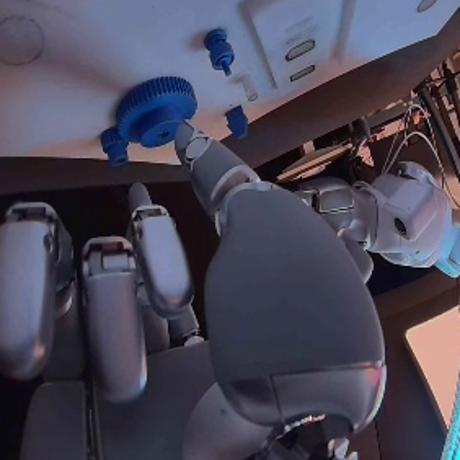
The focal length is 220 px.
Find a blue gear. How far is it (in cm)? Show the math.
Location: (152, 115)
Endpoints: (118, 125), (195, 99)
Apparent span = √((195 - 118)² + (125 - 99)²) = 81 px
Actual span ≈ 5.6 cm
Depth = focal length · actual span / apparent span = 220 · 5.6 / 81 = 15.2 cm
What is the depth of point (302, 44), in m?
0.127
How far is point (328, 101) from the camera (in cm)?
29.2
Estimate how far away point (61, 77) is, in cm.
9.0
